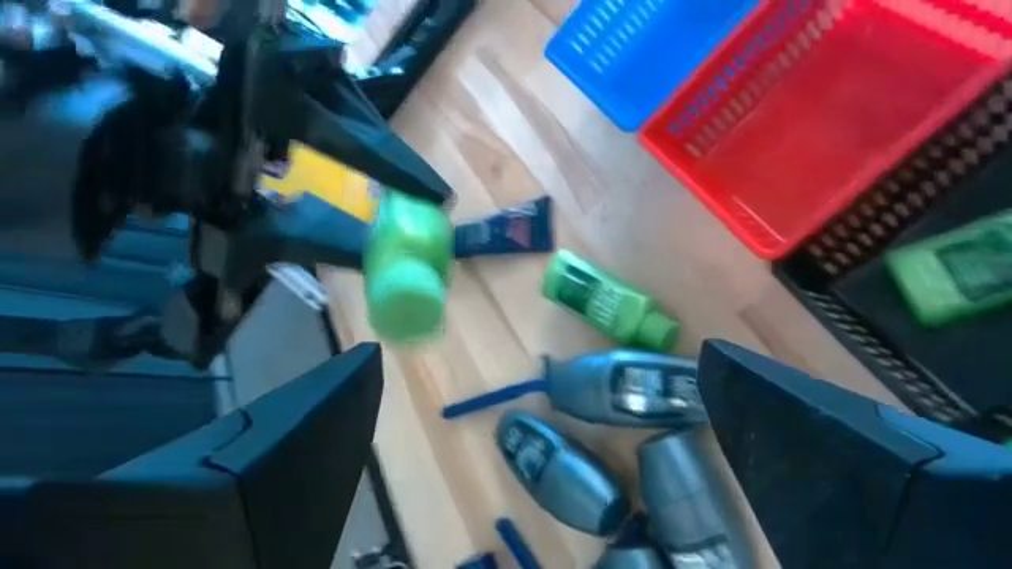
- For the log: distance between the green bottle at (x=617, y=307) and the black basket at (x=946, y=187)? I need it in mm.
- 172 mm.
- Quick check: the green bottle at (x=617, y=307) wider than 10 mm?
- Yes.
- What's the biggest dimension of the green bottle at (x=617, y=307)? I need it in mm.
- 97 mm.
